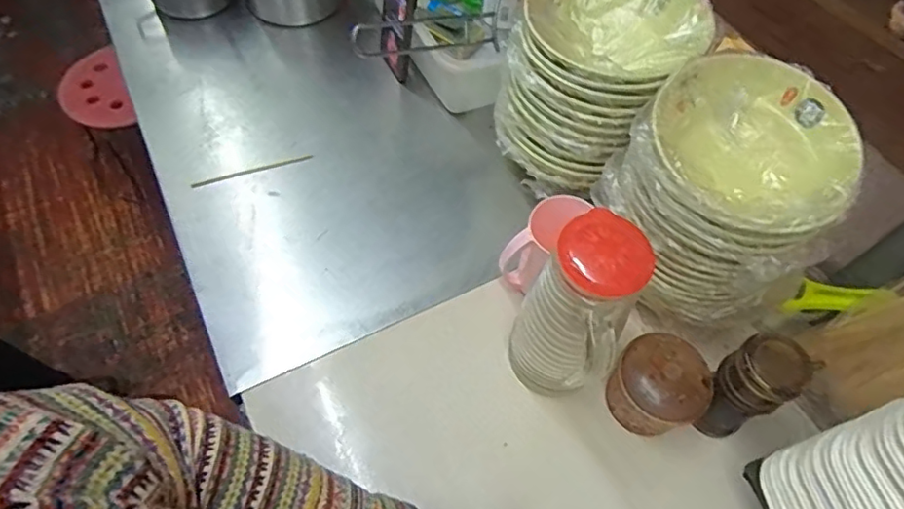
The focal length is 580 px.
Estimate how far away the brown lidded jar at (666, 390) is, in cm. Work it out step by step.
Edge pixels: (605, 386), (713, 386)
Physical size ≈ 10.8 cm
Size in pixels = 713 - 605 = 108 px
Distance = focal length * physical size / size in pixels = 580 * 10.8 / 108 = 58.0 cm
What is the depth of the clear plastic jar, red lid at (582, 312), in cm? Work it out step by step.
Edge pixels: (618, 214), (537, 392)
Physical size ≈ 17.8 cm
Size in pixels = sqrt((618 - 537)^2 + (392 - 214)^2) = 196 px
Distance = focal length * physical size / size in pixels = 580 * 17.8 / 196 = 52.7 cm
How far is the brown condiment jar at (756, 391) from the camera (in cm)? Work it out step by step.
Edge pixels: (696, 429), (800, 346)
Physical size ≈ 12.7 cm
Size in pixels = sqrt((800 - 696)^2 + (429 - 346)^2) = 133 px
Distance = focal length * physical size / size in pixels = 580 * 12.7 / 133 = 55.4 cm
